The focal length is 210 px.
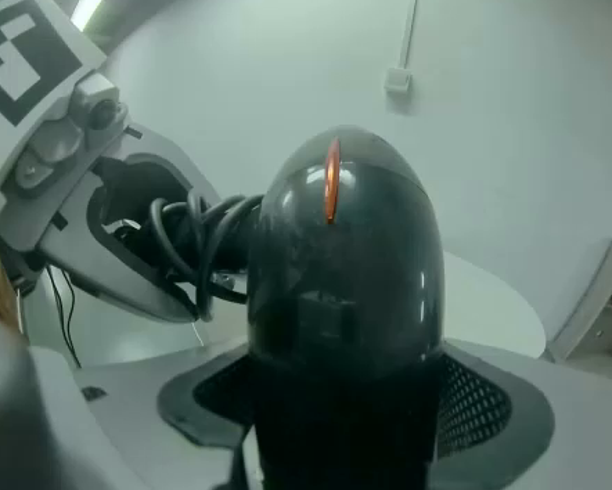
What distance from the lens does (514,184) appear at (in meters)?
0.521

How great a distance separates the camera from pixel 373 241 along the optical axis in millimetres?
75

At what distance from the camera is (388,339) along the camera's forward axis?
7.0cm

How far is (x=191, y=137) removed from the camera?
1.245 meters

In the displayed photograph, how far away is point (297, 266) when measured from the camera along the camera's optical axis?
0.080 metres

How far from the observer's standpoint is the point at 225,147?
3.697ft

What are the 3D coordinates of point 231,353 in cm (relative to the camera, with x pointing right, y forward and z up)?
(-3.5, 8.9, -4.8)

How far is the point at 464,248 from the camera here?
2.276 feet

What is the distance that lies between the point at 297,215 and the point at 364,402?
0.265 feet

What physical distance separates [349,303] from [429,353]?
45 millimetres

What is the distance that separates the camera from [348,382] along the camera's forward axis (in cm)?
7.1

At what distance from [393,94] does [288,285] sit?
87.7cm

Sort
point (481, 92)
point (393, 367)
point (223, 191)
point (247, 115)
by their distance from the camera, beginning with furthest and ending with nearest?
point (223, 191) > point (247, 115) > point (481, 92) > point (393, 367)

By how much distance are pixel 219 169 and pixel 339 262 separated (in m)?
1.322

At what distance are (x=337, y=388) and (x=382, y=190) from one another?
0.082 metres

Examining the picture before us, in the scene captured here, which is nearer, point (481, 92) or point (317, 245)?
point (317, 245)

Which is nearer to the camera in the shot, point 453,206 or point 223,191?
point 453,206

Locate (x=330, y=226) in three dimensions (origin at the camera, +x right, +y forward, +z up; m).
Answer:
(0.009, 0.079, 0.007)

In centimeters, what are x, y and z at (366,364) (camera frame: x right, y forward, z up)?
(2.1, 7.0, -4.5)

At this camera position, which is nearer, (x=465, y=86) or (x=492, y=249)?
(x=465, y=86)

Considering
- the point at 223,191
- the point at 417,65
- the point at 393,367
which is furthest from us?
the point at 223,191

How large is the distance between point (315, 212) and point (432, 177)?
800mm

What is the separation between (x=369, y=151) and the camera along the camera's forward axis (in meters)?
0.090
